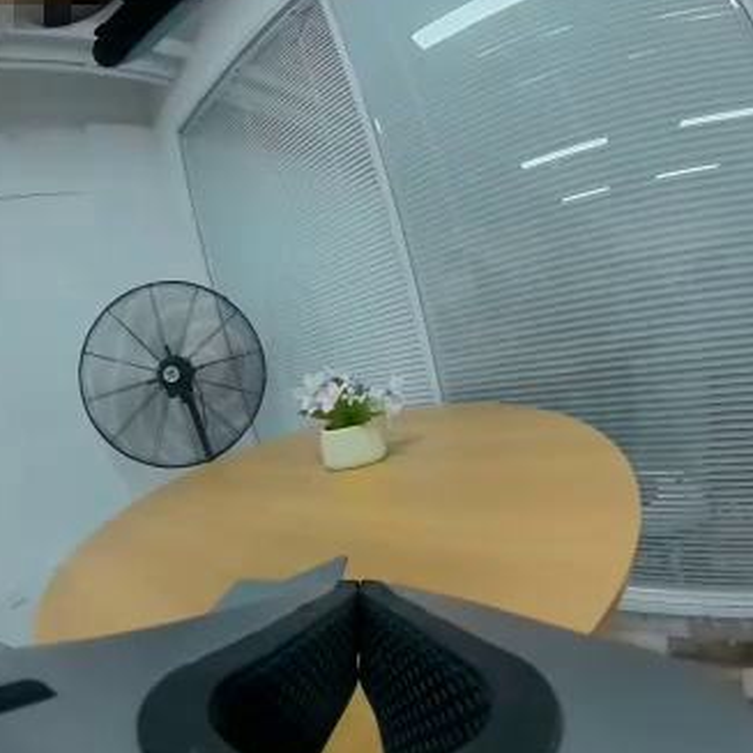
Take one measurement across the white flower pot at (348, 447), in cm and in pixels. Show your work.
True size ≈ 11.6 cm
Edges: (323, 451), (385, 440)
Apparent size = sqrt((385 - 323)^2 + (451 - 440)^2) = 63 px
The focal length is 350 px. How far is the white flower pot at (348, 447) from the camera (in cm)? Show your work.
Distance = focal length * true size / apparent size = 350 * 11.6 / 63 = 64.4 cm
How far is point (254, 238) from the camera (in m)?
1.328
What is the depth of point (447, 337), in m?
0.980
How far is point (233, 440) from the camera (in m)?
1.486
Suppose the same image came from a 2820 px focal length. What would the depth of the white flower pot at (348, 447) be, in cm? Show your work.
Distance = focal length * true size / apparent size = 2820 * 11.6 / 63 = 519.2 cm
